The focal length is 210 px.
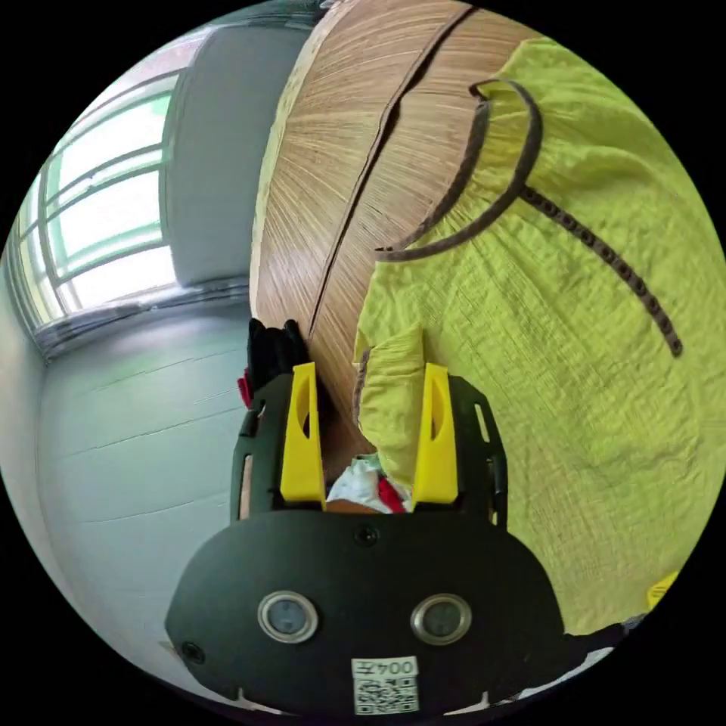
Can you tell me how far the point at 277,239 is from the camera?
0.71 metres

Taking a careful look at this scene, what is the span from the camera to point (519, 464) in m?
0.21

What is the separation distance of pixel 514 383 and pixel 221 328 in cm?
274.2

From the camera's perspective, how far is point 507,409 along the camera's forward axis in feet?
0.68

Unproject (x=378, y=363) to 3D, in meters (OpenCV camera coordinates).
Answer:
(0.016, -0.008, 0.302)

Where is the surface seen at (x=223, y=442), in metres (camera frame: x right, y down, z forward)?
(-1.256, 0.638, 1.545)

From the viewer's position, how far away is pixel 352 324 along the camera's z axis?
418 mm

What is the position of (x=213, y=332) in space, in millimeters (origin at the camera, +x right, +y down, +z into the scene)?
(-1782, -424, 2071)

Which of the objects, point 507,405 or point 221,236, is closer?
point 507,405

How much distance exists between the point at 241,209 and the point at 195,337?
4.845ft

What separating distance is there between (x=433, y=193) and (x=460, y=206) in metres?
0.06

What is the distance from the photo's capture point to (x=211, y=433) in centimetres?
153.1

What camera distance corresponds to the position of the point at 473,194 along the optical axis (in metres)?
0.16

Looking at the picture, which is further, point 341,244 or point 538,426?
point 341,244

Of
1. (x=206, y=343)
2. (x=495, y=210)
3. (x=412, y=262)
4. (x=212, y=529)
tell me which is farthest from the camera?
(x=206, y=343)

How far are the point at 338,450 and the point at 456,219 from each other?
67.5 centimetres

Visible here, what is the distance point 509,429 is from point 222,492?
1997mm

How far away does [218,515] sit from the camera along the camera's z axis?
4.005 ft

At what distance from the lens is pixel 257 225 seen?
954 mm

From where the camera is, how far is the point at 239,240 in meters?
1.77

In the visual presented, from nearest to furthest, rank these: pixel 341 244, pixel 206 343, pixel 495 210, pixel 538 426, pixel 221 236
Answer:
pixel 495 210, pixel 538 426, pixel 341 244, pixel 221 236, pixel 206 343

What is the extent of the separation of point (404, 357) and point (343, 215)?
308mm

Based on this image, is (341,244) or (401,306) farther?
(341,244)
